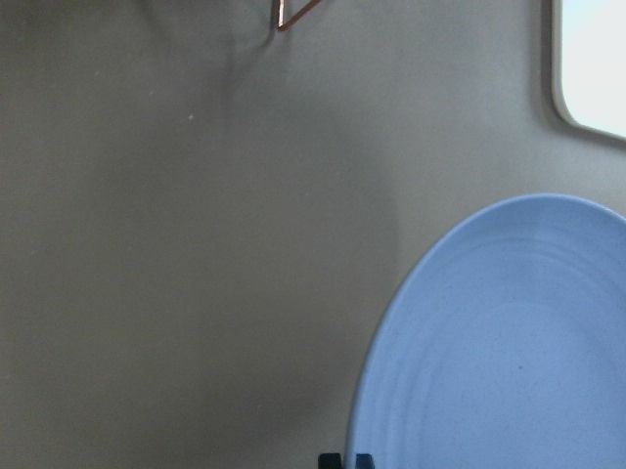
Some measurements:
So how far away from us is the point at (316, 258) in this picture, in mm? -> 279 mm
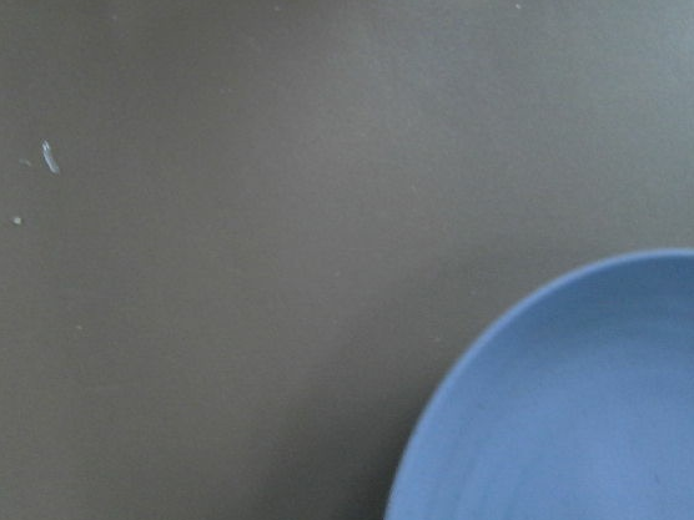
So how far away from us is the point at (165, 384) in this picture, in mm? -> 164 mm
